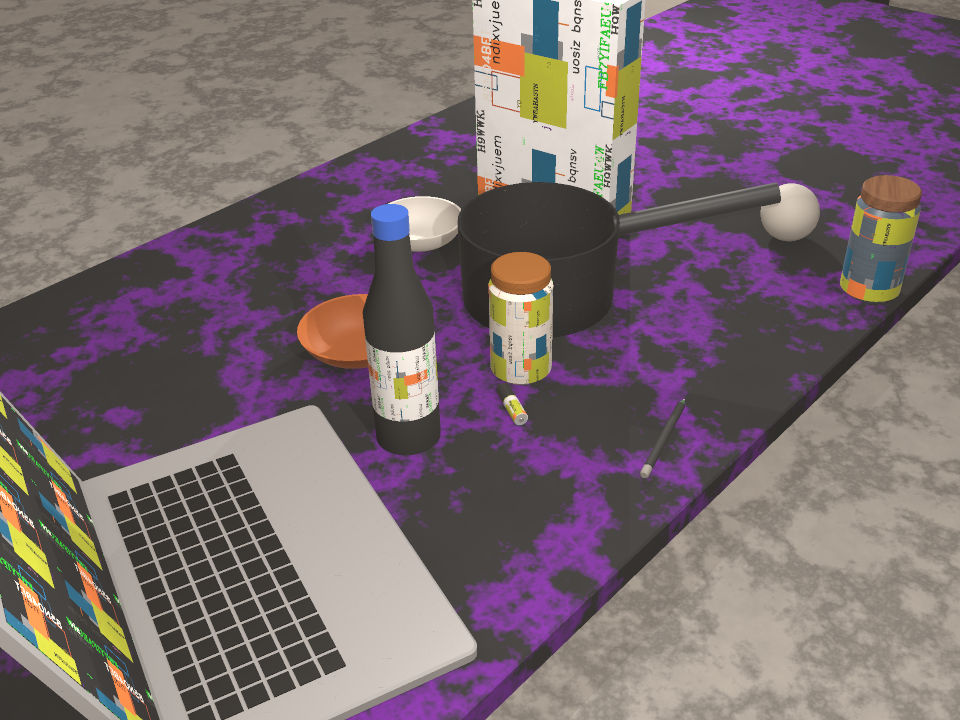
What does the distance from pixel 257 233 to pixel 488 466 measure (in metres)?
0.51

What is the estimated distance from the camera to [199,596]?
2.653 ft

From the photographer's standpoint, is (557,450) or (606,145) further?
(606,145)

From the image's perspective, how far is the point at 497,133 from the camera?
1257 mm

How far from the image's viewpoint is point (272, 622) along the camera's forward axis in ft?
2.58

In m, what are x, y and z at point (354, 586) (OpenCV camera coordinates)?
(-0.097, 0.175, 0.813)

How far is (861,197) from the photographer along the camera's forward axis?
1086 mm

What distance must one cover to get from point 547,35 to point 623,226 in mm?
232

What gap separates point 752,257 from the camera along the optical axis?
3.981 feet

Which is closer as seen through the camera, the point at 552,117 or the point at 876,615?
the point at 552,117

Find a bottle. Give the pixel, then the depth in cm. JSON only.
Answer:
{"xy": [400, 341], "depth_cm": 87.7}

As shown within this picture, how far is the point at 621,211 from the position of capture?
1.25 meters

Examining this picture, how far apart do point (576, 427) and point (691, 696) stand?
0.76m

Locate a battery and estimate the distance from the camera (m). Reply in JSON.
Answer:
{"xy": [512, 404], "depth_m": 0.985}

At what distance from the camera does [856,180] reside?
4.465 feet

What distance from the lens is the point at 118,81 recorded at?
3.59 m

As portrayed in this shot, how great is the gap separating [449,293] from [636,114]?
0.970ft

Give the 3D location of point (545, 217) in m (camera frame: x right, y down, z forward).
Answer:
(0.074, -0.162, 1.193)
